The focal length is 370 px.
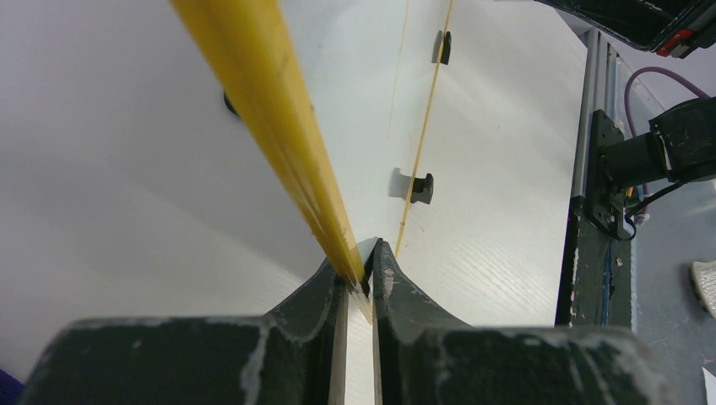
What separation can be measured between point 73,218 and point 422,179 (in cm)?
24.0

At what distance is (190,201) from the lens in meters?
0.22

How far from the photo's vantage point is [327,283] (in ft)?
0.33

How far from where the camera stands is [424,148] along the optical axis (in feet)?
1.09

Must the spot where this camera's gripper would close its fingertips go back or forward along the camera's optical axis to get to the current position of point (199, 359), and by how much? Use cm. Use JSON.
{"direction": "back", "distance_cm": 11.7}

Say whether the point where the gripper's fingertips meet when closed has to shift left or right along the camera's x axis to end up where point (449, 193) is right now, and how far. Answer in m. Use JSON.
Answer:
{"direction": "right", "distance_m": 0.081}

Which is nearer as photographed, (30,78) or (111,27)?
(30,78)

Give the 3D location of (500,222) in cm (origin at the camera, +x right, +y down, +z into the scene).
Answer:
(13.6, 1.9, 36.3)

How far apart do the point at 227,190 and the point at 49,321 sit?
108 mm

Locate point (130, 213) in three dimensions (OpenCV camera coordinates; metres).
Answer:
(-0.129, 0.005, 0.200)

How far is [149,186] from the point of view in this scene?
208 mm

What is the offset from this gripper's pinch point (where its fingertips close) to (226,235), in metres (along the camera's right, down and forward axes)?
(-0.082, 0.001, 0.074)

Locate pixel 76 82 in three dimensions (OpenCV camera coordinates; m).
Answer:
(-0.161, -0.068, 0.203)

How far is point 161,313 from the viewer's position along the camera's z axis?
0.20 metres

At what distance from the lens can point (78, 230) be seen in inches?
7.32

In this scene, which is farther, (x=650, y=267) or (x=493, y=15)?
(x=650, y=267)

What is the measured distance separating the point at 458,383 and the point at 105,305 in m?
0.21

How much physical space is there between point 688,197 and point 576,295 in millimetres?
466

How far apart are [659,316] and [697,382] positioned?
0.350 ft

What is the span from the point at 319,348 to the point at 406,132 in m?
0.29

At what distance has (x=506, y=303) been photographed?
0.34 m

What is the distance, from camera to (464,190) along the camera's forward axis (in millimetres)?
348

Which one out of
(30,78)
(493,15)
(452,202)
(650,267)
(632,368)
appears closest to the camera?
(632,368)

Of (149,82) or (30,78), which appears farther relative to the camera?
(149,82)

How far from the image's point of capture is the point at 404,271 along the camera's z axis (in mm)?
286

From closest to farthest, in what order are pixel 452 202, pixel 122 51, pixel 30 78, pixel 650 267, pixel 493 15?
1. pixel 30 78
2. pixel 122 51
3. pixel 452 202
4. pixel 493 15
5. pixel 650 267

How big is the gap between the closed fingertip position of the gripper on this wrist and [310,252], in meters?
0.11
